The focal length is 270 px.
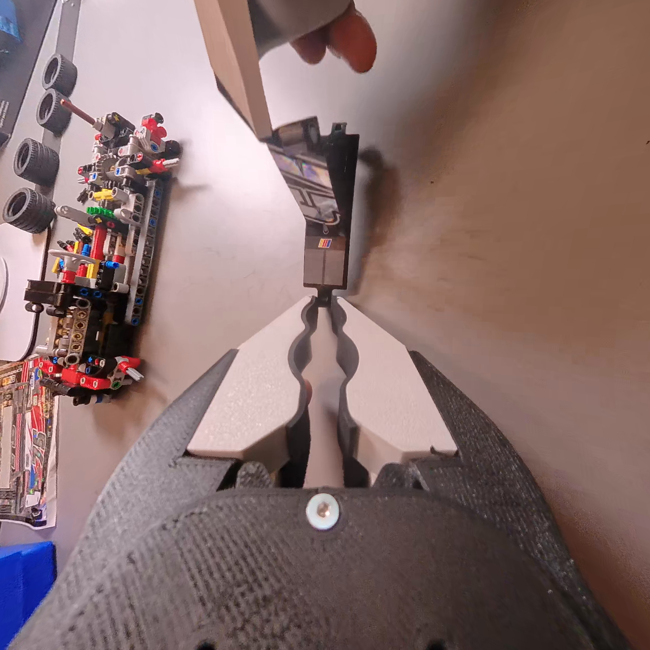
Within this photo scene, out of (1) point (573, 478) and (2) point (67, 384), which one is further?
(2) point (67, 384)

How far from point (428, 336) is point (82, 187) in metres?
0.37

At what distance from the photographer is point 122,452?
21.6cm

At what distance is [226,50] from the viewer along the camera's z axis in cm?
8.6

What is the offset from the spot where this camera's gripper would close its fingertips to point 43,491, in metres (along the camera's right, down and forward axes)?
(-0.260, 0.168, 0.099)

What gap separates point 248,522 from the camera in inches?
1.91

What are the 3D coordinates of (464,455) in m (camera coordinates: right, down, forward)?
(0.033, 0.031, 0.064)

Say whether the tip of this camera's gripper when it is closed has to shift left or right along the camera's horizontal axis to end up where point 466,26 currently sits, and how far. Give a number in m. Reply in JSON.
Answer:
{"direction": "right", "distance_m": 0.074}

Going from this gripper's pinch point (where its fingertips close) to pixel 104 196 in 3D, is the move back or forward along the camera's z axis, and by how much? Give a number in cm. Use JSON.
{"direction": "forward", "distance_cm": 6.3}

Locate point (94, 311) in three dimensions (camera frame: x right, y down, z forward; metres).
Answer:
(-0.177, -0.011, 0.209)

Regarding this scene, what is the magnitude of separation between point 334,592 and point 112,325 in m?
0.24

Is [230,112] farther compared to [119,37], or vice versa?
[119,37]

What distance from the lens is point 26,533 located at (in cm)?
25.7

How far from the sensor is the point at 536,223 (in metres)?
0.12

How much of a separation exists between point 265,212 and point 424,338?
131mm

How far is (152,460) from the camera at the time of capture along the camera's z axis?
62 mm

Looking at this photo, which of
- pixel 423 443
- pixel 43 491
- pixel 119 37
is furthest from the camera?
pixel 119 37

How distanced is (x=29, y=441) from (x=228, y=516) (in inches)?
14.43

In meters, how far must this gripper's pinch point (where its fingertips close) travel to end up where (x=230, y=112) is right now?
0.17

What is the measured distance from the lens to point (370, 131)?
15.9 cm

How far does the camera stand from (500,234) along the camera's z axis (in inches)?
5.01

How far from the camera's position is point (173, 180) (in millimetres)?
226

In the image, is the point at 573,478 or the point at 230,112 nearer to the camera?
the point at 573,478

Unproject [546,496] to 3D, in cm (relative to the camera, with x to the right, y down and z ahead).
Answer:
(9.0, 7.0, 11.1)

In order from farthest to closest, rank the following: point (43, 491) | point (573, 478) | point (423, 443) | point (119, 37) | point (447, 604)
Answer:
point (119, 37)
point (43, 491)
point (573, 478)
point (423, 443)
point (447, 604)

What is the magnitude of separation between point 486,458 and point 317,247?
0.385 feet

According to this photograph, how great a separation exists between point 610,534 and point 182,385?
23.3 cm
